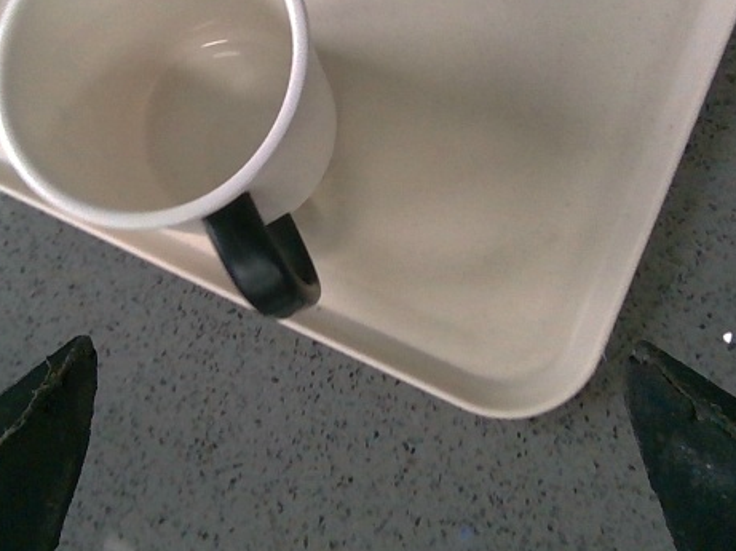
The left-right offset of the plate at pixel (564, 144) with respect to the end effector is nine centimetres right.
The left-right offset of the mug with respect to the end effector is seven centimetres left.
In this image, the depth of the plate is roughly twenty-four centimetres.
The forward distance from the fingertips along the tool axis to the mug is seventeen centimetres.
